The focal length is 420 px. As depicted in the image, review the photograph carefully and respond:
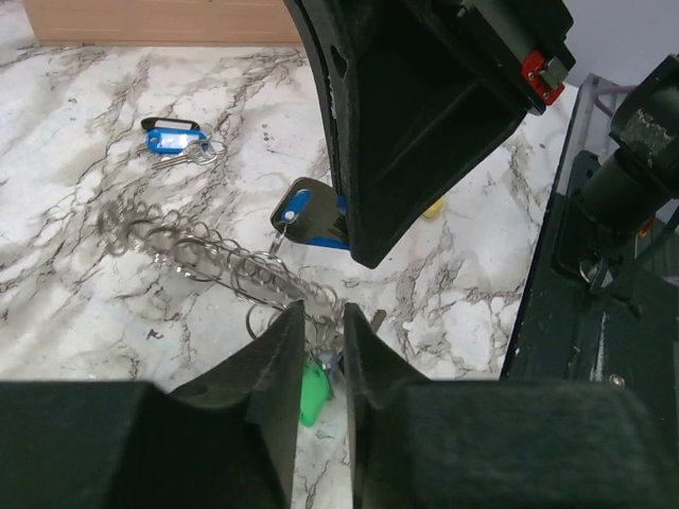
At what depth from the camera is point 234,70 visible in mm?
436

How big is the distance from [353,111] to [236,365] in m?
0.08

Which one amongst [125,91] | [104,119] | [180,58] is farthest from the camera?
[180,58]

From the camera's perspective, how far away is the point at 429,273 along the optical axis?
0.33 meters

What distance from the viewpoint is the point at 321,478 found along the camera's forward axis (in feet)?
0.75

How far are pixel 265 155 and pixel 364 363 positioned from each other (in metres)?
0.31

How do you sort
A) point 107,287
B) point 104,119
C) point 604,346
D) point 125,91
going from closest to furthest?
point 107,287 → point 604,346 → point 104,119 → point 125,91

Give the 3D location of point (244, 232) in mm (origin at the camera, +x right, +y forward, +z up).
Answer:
(-75, 315, 20)

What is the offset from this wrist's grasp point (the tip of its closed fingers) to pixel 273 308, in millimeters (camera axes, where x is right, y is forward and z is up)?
(-41, 134, -14)

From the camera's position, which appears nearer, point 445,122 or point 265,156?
point 445,122

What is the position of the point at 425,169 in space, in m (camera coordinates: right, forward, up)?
(0.030, 0.152, 0.033)

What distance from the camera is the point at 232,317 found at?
10.77 inches

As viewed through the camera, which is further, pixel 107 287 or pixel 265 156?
pixel 265 156

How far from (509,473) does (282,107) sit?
0.43m

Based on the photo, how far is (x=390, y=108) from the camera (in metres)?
0.14

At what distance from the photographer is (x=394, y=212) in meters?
0.16

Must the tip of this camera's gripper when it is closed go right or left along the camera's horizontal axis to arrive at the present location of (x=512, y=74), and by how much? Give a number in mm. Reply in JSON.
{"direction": "right", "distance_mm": 57}

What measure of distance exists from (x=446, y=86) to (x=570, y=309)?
10.71 inches

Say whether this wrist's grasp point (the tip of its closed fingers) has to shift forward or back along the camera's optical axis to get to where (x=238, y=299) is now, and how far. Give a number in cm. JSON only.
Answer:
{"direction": "forward", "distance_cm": 13.3}

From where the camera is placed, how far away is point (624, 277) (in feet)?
1.19

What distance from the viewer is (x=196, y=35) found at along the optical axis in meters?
0.44

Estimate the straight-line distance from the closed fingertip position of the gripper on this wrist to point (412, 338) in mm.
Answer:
158

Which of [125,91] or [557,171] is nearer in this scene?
[125,91]

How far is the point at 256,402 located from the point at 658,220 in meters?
0.51

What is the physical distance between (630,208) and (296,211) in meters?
0.35

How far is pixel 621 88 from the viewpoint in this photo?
58.2 cm

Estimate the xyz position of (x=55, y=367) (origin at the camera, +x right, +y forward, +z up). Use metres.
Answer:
(-0.163, 0.233, -0.061)
